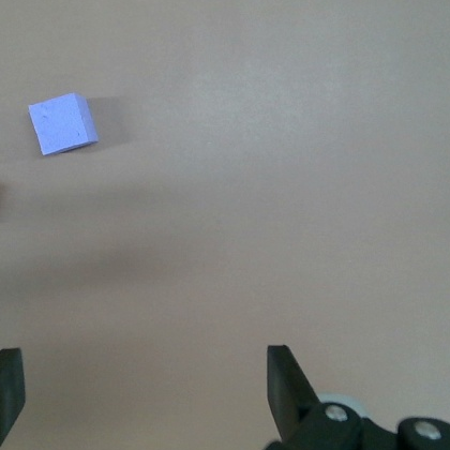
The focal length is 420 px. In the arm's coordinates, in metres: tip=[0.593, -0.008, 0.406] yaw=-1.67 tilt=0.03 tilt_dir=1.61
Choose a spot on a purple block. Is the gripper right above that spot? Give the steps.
Purple block: at (62, 121)
Going straight down, the gripper lands at: (172, 208)
Offset right in the image ≈ -0.129 m
Offset up in the image ≈ 0.115 m
Image right, in the arm's axes = (cos(yaw), sin(yaw)) = (cos(-1.67), sin(-1.67)) = (-0.099, -0.995)
Image up, in the arm's axes = (-sin(yaw), cos(yaw)) = (0.995, -0.099)
Move = offset right × image right + offset up × image up = -0.129 × (-0.099, -0.995) + 0.115 × (0.995, -0.099) = (0.127, 0.117) m
Goal = tip + move = (0.593, -0.008) + (0.127, 0.117) = (0.720, 0.109) m
Length of the move = √(0.127² + 0.117²) = 0.173 m
Lined up (within 0.02 m)? 0.173 ≥ 0.02, so no
